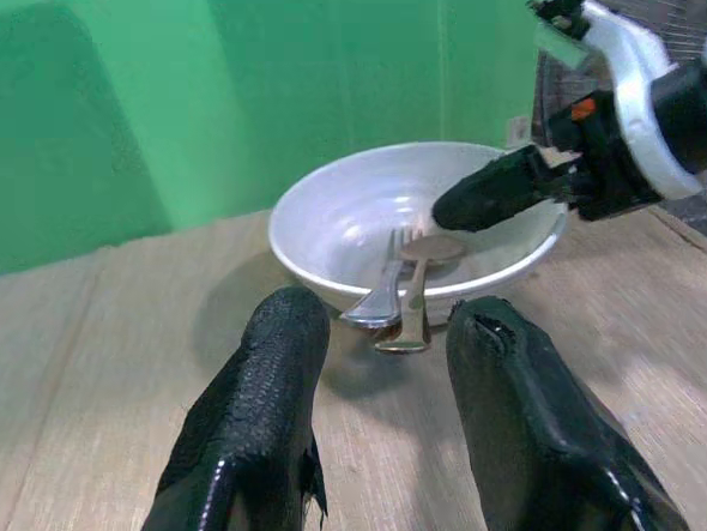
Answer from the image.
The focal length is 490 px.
Can you tell how far pixel (678,464) is from the camera?
Answer:
19 cm
Can you tell how far pixel (6,272) is from the camera?
Answer:
38 cm
Can you tell how far pixel (461,46) is from the camera?
Answer:
37 cm
Can you tell how far pixel (385,514) is from the camera?
Answer:
19 cm
